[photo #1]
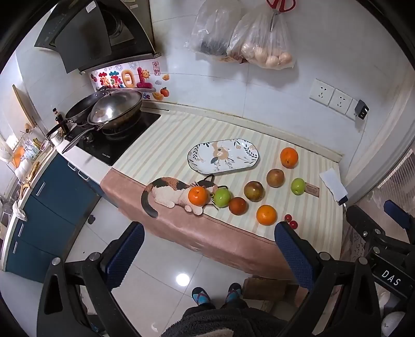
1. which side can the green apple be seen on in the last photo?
Right.
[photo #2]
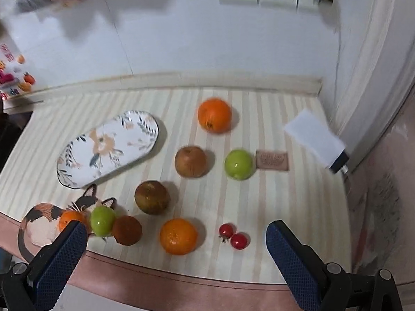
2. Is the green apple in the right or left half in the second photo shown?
Left.
